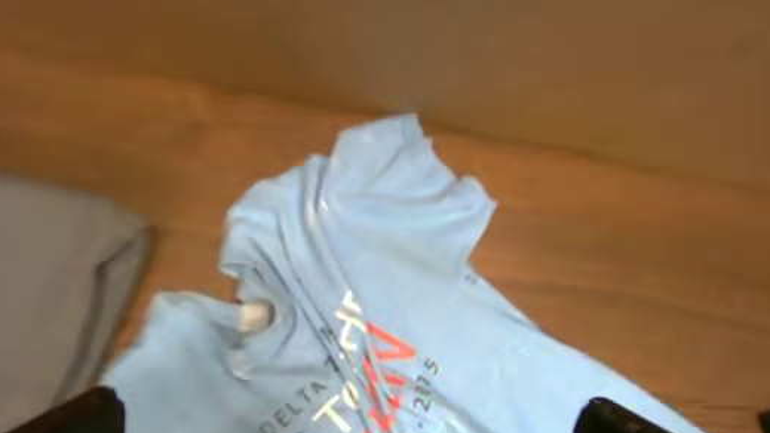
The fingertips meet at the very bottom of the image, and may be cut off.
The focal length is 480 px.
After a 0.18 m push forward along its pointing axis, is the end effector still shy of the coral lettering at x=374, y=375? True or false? true
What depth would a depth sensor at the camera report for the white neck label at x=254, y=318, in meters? It's roughly 0.451 m from the lens.
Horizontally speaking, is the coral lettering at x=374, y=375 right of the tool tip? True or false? true
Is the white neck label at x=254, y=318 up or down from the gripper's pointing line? Move down.
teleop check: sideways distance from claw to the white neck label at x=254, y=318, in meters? It comes to 0.093 m to the left.
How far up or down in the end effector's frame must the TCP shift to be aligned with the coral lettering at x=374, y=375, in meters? The gripper should go 0.238 m down.
